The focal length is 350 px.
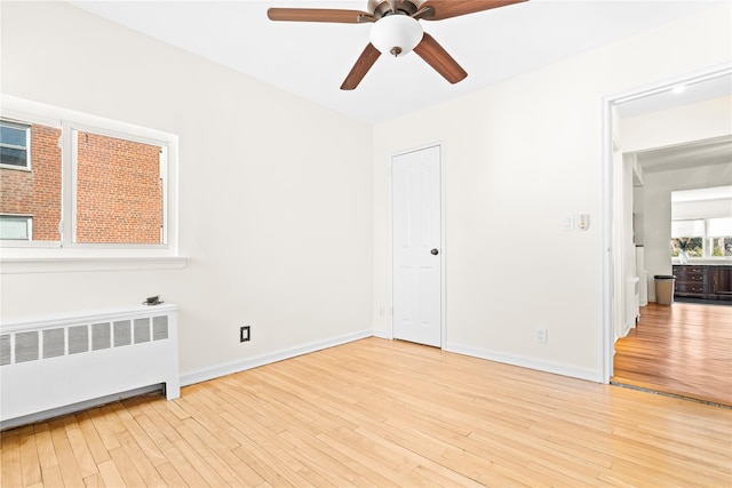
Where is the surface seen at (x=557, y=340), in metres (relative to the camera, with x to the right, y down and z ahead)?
(1.59, 0.80, 2.89)

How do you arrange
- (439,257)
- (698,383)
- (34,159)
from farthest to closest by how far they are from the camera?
(439,257), (698,383), (34,159)

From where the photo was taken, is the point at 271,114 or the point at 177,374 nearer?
the point at 177,374

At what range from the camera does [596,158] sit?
272cm

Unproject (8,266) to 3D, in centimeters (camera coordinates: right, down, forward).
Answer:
(-201, 13, 196)

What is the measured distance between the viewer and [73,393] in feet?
6.67

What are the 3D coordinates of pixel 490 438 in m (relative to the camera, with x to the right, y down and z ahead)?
(0.66, 1.04, 1.87)

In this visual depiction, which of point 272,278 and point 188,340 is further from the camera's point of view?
point 272,278

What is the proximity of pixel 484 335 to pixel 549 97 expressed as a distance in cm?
219

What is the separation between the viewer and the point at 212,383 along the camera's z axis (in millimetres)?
2703

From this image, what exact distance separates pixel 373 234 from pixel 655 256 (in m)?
6.29

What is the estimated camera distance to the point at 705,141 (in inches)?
147

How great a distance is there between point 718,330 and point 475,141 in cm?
407

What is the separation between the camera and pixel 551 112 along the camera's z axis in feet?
9.70

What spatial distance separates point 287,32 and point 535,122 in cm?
216

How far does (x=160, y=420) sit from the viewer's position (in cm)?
209

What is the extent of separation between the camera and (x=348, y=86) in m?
2.50

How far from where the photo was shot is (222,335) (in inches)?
114

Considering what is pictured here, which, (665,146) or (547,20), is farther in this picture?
(665,146)

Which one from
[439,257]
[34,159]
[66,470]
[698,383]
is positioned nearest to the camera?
[66,470]

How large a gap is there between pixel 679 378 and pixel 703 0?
2631mm

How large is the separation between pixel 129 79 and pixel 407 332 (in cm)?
338

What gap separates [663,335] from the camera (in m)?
4.13
